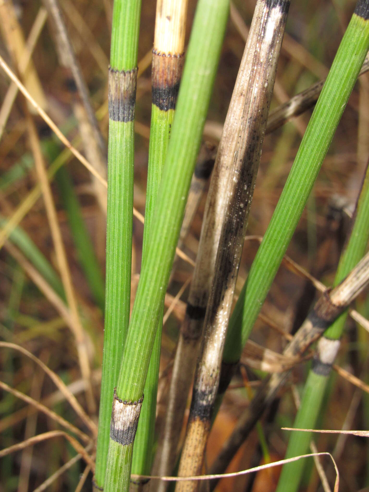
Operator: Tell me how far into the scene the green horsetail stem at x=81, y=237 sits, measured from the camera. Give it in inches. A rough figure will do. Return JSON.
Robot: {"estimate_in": 9}
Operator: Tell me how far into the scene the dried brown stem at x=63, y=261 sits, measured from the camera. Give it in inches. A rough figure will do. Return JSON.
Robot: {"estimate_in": 8}
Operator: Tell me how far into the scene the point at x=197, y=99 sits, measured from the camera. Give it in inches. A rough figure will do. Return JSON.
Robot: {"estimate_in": 4}
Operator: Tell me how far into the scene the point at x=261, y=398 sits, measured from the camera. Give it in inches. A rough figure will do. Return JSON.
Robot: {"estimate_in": 6}
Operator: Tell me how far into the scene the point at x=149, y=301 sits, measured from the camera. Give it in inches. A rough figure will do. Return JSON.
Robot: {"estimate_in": 4}
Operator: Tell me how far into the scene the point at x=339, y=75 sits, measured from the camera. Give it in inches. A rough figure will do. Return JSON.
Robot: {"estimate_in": 5}
